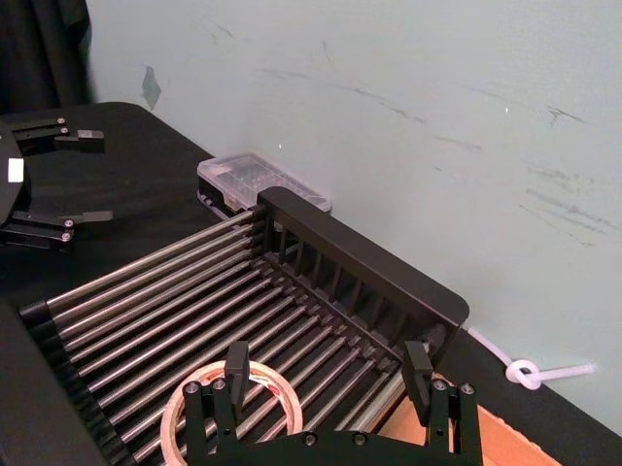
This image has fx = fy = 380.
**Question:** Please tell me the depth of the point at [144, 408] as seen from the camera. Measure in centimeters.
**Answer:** The point at [144, 408] sits about 27.4cm away.

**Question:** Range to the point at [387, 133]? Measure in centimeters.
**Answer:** 37.1cm.

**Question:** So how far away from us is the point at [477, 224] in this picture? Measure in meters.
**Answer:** The depth is 0.338m.

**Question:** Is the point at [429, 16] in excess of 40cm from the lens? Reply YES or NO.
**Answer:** NO

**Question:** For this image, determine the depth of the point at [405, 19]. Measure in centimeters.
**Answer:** Its depth is about 31.8cm.

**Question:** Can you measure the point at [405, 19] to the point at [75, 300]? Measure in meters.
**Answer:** They're about 0.337m apart.

